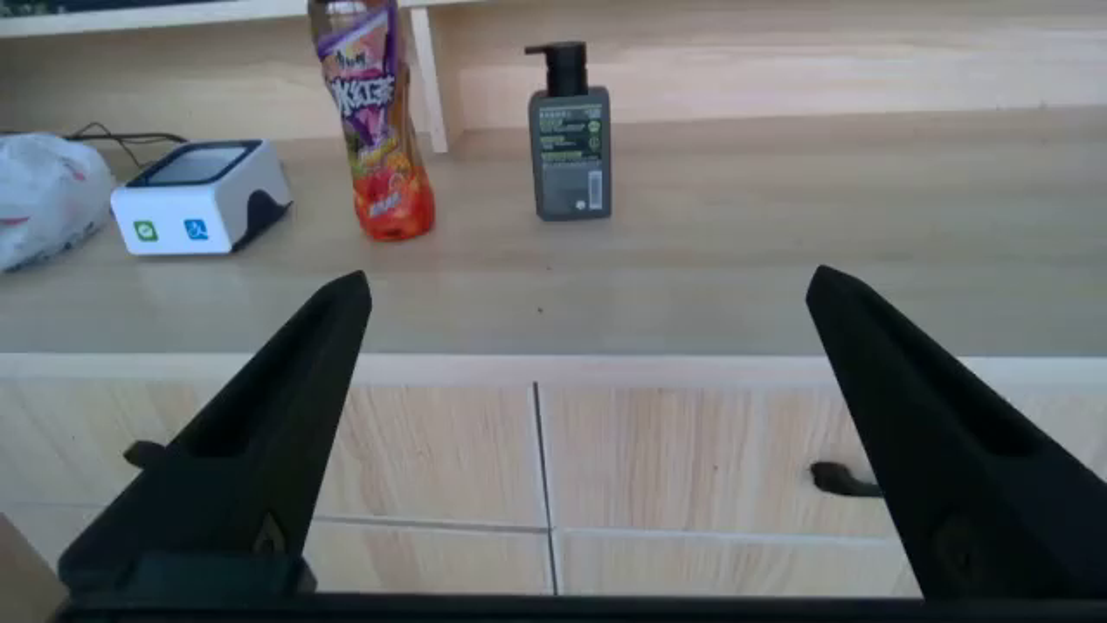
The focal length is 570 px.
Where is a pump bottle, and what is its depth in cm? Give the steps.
Pixel: (568, 141)
Edge pixels: (565, 41), (574, 219)
Size in pixels = √((574 - 565)² + (219 - 41)²) = 178 px
Physical size ≈ 13.5 cm
Depth = focal length · physical size / size in pixels = 570 · 13.5 / 178 = 43.2 cm
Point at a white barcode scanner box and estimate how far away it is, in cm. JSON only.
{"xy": [192, 196], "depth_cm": 43.9}
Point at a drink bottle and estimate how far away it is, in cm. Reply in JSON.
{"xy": [376, 120], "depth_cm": 40.8}
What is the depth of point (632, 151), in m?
0.633
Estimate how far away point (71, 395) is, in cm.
37.8
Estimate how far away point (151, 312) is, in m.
0.398
